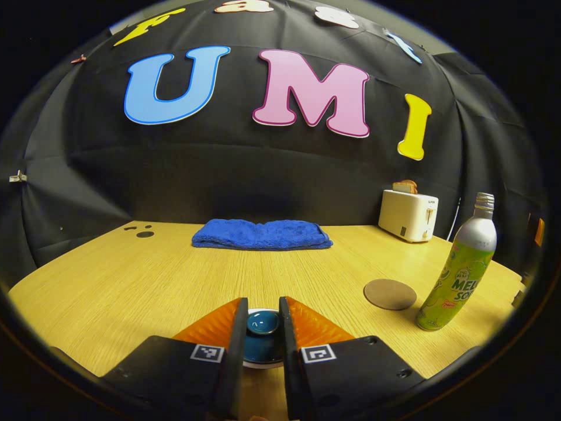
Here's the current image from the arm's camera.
Find the depth of the round brown coaster @ (390,294).
=> About 213 mm.
Camera distance of the dark blue teacup lid @ (263,323)?
=> Roughly 106 mm.
Does the wooden table @ (124,275) sit beyond the 500 mm mark from the camera? Write 1 for yes and 0 for no.
=> 0
Is the spot at pixel (265,333) or is the folded blue towel @ (262,234) the farther one from the camera?
=> I'd go with the folded blue towel @ (262,234).
Let me check the distance from the dark blue teacup lid @ (263,323) to the round brown coaster @ (390,294).
=> Best guess: 213 mm.
How far does the white toaster @ (408,214) lie from the point of view of this shot?
=> Estimated at 460 mm.
Estimate the real-world distance between the folded blue towel @ (262,234) and the wooden table @ (124,275).
=> Roughly 330 mm in a straight line.
